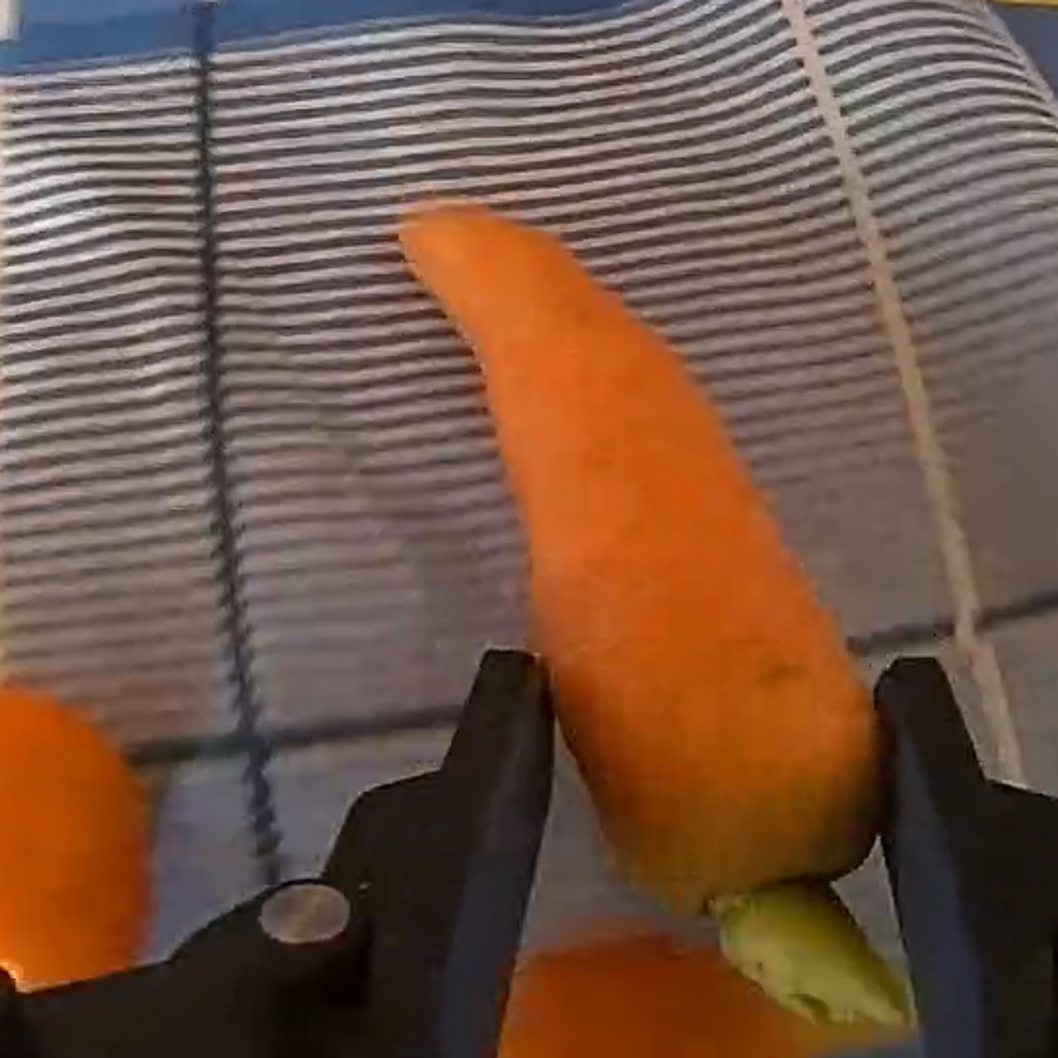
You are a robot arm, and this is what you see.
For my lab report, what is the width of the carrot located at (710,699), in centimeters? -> 2.6 cm
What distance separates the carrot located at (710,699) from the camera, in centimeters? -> 10.7 cm
